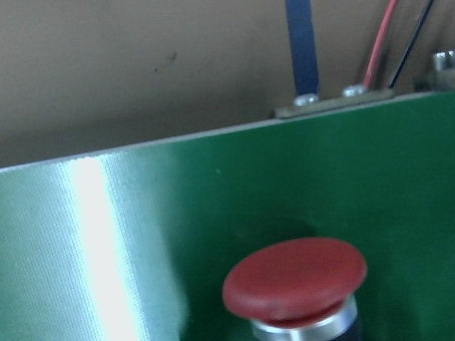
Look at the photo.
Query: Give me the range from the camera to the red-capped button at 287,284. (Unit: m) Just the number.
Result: 0.12
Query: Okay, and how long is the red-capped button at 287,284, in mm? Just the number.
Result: 41
